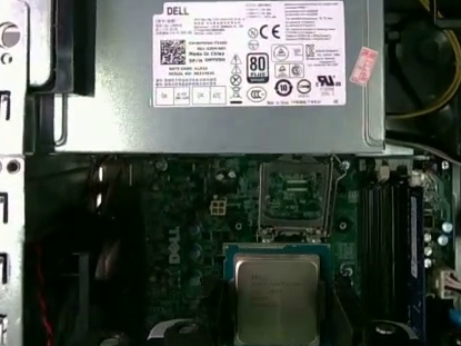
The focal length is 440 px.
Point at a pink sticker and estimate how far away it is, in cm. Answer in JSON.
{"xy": [361, 72], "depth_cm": 17.8}
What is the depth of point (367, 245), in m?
0.31
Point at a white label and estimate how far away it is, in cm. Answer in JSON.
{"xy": [223, 53], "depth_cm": 17.8}
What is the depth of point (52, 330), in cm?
16.9
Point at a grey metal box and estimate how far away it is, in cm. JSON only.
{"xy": [117, 120], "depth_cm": 17.7}
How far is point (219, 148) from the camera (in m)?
0.18
